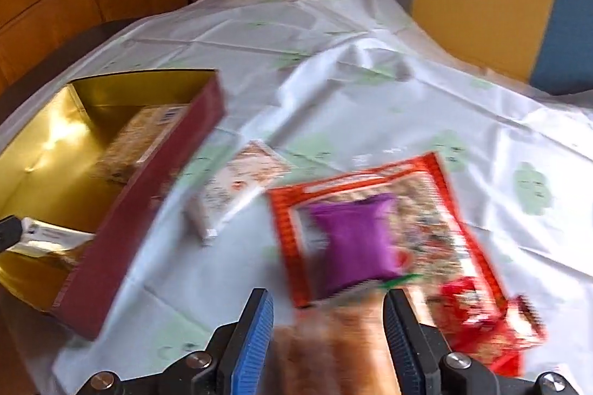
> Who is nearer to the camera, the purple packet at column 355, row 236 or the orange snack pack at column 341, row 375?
the orange snack pack
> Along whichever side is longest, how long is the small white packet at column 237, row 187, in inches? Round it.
around 4in
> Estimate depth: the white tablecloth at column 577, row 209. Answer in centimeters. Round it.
around 27cm
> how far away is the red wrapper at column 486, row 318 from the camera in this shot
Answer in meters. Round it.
around 0.19m
